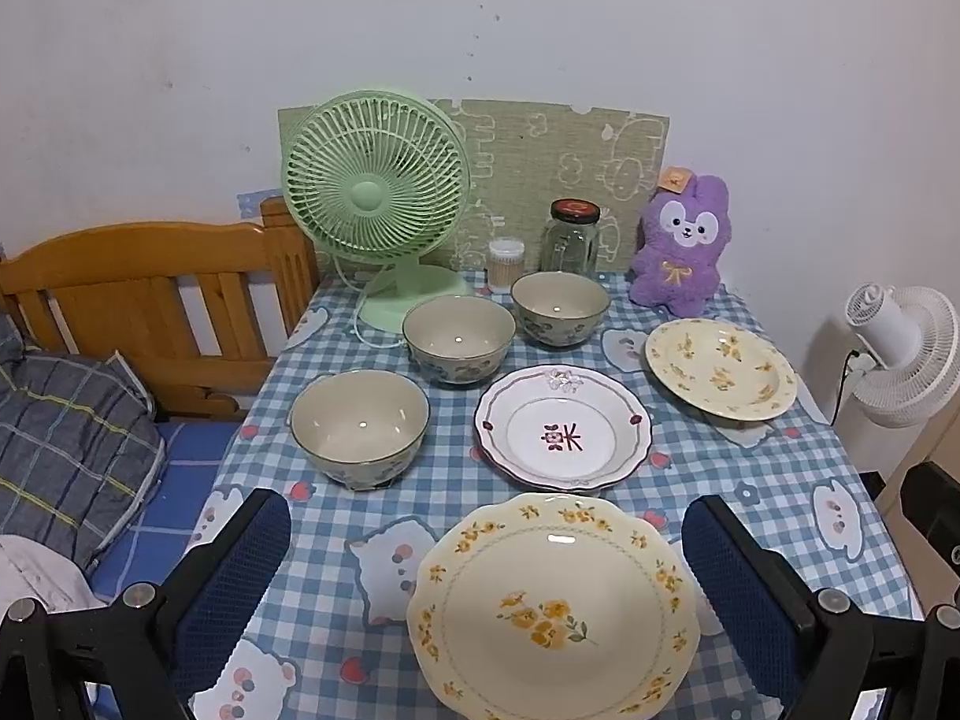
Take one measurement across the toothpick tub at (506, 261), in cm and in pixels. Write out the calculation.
Real size: about 8.3 cm
Edges: (505, 238), (505, 292)
Size in the image = 292 - 238 = 54 px
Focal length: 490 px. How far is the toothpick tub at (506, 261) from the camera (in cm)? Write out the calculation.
Depth = focal length * real size / size in the image = 490 * 8.3 / 54 = 75.3 cm
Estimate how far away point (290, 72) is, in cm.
59.2
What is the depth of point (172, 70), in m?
0.562
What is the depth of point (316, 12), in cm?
53.9
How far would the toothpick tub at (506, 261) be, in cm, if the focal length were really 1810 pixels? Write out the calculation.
Depth = focal length * real size / size in the image = 1810 * 8.3 / 54 = 278.2 cm
